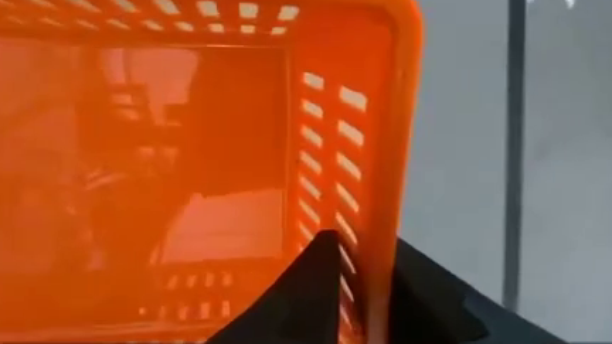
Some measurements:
depth order the spot at pixel x=551, y=164 vs the spot at pixel x=9, y=235 - farther = spot at pixel x=551, y=164
depth order the spot at pixel x=563, y=197 vs the spot at pixel x=320, y=109 - farther = spot at pixel x=563, y=197
the spot at pixel x=320, y=109–the spot at pixel x=563, y=197 distance (centimetres) = 125.6
the spot at pixel x=196, y=149 camera depth (centimetres) = 16.1
the spot at pixel x=278, y=68 camera distance (centimetres) = 15.9
